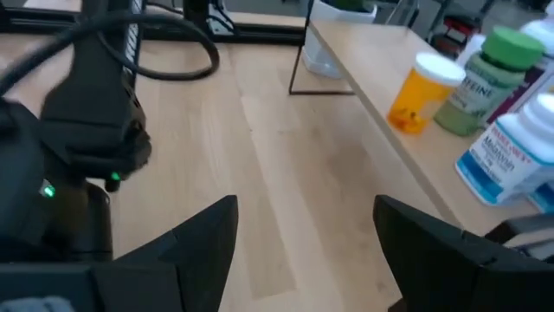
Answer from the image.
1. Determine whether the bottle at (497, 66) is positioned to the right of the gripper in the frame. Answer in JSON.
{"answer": true}
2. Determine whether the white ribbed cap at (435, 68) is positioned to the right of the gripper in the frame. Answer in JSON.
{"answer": true}
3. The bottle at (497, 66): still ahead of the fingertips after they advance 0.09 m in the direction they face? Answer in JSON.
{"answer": true}
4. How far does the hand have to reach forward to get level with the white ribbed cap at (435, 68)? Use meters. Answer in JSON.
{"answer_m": 0.158}
